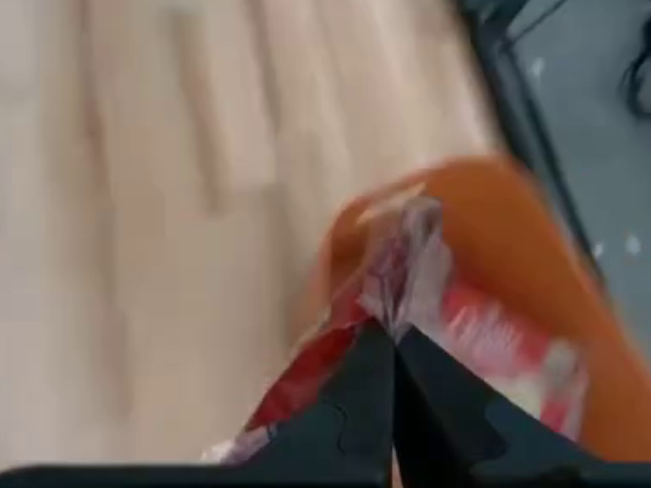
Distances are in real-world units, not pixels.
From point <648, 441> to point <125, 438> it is 14.1 in.
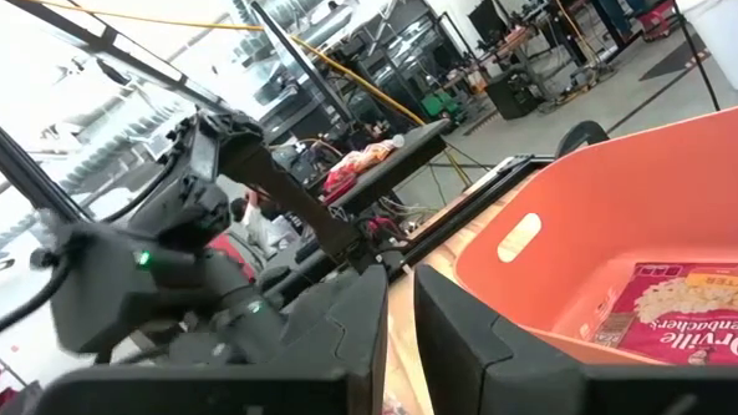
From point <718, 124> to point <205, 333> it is 14.9 in.
